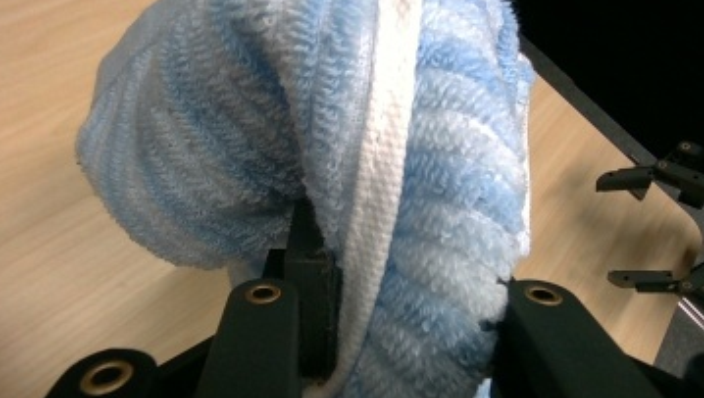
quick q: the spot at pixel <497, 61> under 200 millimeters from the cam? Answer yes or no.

Yes

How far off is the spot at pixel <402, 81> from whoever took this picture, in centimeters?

7.0

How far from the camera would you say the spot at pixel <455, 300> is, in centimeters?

6.9

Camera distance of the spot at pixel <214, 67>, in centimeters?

8.0

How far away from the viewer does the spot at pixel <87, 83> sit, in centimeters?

29.2

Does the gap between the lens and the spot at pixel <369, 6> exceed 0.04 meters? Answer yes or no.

Yes

